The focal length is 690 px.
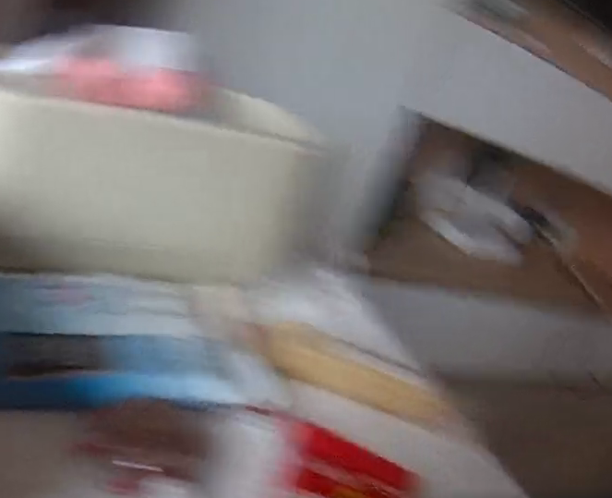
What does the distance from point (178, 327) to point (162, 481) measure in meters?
0.082

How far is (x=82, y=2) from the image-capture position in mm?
1091

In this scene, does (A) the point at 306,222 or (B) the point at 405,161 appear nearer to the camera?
(A) the point at 306,222

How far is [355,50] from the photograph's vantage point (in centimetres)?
108.3

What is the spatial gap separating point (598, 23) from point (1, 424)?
1592 mm

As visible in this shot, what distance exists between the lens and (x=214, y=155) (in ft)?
1.196

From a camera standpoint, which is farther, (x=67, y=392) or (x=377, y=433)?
(x=377, y=433)

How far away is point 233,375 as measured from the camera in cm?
30.4

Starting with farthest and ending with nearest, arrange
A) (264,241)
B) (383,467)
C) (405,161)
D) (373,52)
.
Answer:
(405,161) → (373,52) → (264,241) → (383,467)

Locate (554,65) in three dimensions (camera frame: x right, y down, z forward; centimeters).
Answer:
(50.8, -38.2, 131.2)

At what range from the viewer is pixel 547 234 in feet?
6.486

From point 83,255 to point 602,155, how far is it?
1423mm

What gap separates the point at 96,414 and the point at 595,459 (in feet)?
5.311

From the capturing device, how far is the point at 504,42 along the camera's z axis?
47.93 inches

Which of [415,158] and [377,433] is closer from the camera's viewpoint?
[377,433]

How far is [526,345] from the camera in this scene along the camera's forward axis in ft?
5.565

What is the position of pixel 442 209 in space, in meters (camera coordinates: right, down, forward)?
(0.348, -0.107, 1.747)

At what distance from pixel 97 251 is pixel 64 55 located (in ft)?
0.353

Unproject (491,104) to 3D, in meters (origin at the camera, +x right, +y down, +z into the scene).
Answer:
(0.359, -0.281, 1.282)

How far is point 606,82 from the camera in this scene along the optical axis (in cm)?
153.8

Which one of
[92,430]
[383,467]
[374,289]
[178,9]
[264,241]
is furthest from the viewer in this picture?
[374,289]

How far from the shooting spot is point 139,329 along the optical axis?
30.4cm

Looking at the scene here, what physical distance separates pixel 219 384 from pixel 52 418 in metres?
0.074
